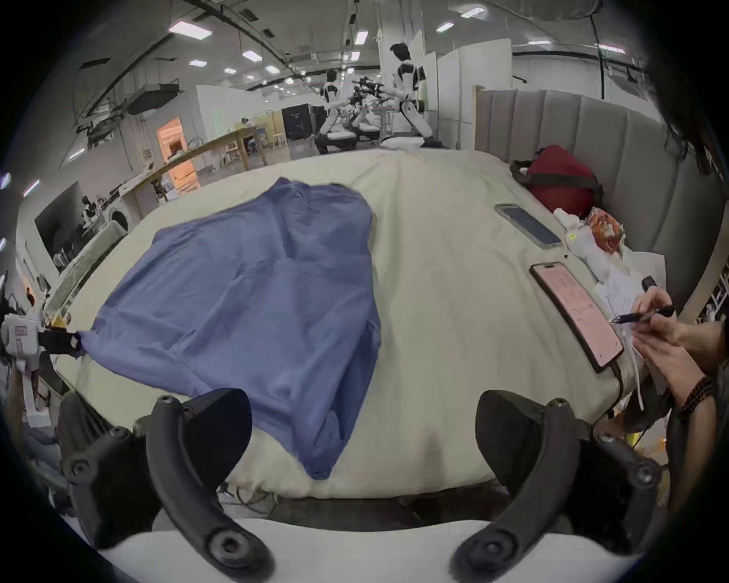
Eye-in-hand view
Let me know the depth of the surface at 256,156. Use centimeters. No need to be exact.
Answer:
~495 cm
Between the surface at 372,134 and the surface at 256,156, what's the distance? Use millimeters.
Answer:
~3555 mm
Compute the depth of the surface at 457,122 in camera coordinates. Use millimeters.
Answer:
~2424 mm
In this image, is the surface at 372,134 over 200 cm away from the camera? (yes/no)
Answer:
yes
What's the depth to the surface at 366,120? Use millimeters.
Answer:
~3824 mm
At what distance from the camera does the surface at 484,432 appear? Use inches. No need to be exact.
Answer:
~3 in
